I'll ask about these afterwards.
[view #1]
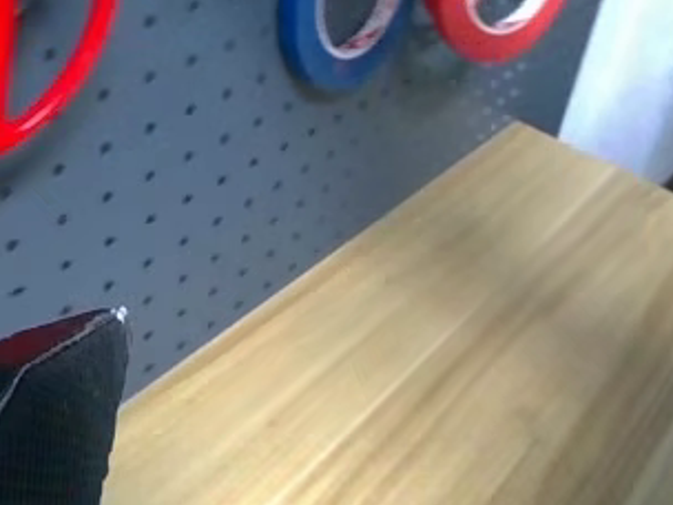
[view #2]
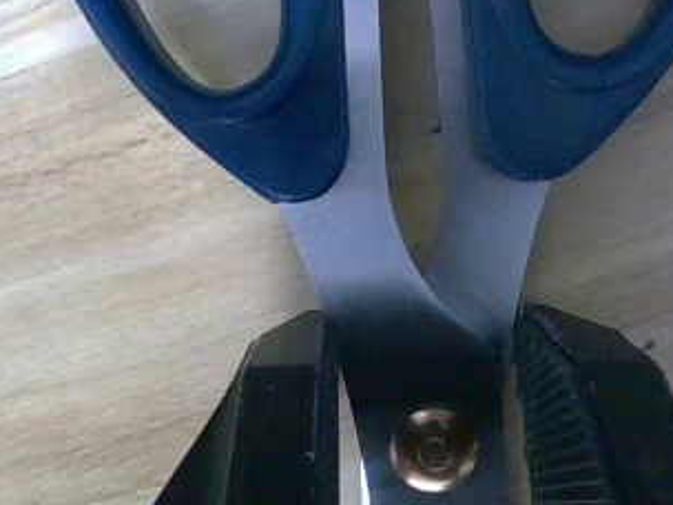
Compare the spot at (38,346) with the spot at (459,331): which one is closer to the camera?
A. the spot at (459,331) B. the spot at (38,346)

A

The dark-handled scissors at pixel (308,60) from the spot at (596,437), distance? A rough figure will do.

2 in

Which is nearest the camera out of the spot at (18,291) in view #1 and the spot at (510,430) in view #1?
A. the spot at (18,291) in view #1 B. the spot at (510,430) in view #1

A

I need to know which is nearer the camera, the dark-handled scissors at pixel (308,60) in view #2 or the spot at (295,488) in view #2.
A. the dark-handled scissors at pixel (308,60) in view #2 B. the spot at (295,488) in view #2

B

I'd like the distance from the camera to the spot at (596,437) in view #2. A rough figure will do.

3 in

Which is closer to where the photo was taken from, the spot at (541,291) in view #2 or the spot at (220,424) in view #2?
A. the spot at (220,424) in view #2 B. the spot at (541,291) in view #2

A

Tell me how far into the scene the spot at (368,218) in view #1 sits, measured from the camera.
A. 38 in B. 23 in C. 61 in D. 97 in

B

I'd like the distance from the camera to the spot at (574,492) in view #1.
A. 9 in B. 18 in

B

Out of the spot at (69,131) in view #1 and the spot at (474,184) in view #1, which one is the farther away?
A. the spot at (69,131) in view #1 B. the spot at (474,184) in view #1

B

